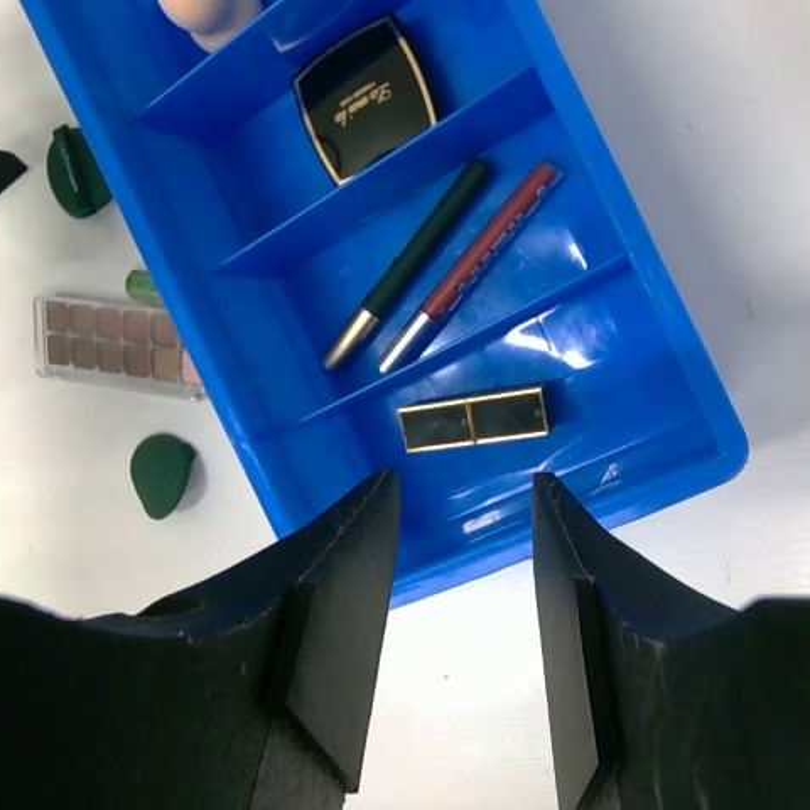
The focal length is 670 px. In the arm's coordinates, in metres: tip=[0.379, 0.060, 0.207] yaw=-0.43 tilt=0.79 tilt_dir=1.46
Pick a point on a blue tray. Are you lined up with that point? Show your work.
Blue tray: pixel (265, 253)
Spot straight below the gripper: (597, 393)
Gap right in the image ≈ -0.151 m
Gap up in the image ≈ 0.067 m
Image right, in the arm's axes = (cos(yaw), sin(yaw)) = (cos(-0.43), sin(-0.43)) = (0.909, -0.417)
Image up, in the arm's axes = (-sin(yaw), cos(yaw)) = (0.417, 0.909)
Move = gap right × image right + gap up × image up = -0.151 × (0.909, -0.417) + 0.067 × (0.417, 0.909) = (-0.109, 0.124) m
Target = tip + move = (0.379, 0.060) + (-0.109, 0.124) = (0.270, 0.184) m
Length of the move = √((-0.109)² + 0.124²) = 0.165 m
Lined up (within 0.02 m)? 0.165 ≥ 0.02, so no
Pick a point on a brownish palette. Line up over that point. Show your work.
Brownish palette: pixel (115, 345)
Spot straight below the gripper: (597, 393)
Gap right in the image ≈ -0.293 m
Gap up in the image ≈ 0.021 m
Image right, in the arm's axes = (cos(yaw), sin(yaw)) = (cos(-0.43), sin(-0.43)) = (0.909, -0.417)
Image up, in the arm's axes = (-sin(yaw), cos(yaw)) = (0.417, 0.909)
Move = gap right × image right + gap up × image up = -0.293 × (0.909, -0.417) + 0.021 × (0.417, 0.909) = (-0.258, 0.141) m
Target = tip + move = (0.379, 0.060) + (-0.258, 0.141) = (0.121, 0.201) m
Length of the move = √((-0.258)² + 0.141²) = 0.294 m
Lined up to begin with (within 0.02 m)? 0.294 ≥ 0.02, so no
